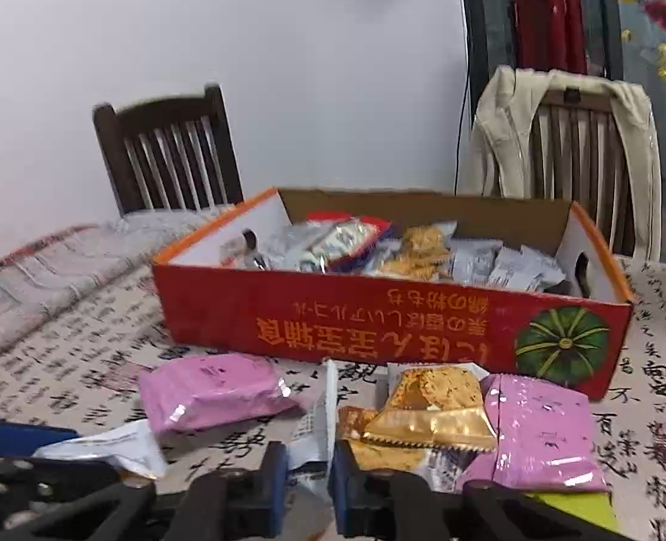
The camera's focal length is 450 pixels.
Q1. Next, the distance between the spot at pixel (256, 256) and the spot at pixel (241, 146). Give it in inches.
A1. around 39.7in

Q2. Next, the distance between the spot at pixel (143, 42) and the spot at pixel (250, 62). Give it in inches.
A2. around 17.3in

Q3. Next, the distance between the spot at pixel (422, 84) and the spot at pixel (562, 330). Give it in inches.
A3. around 62.6in

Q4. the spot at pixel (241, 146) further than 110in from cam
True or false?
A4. false

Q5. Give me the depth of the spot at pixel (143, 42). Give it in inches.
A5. around 35.5in

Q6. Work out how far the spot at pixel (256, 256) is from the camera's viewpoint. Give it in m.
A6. around 0.367m

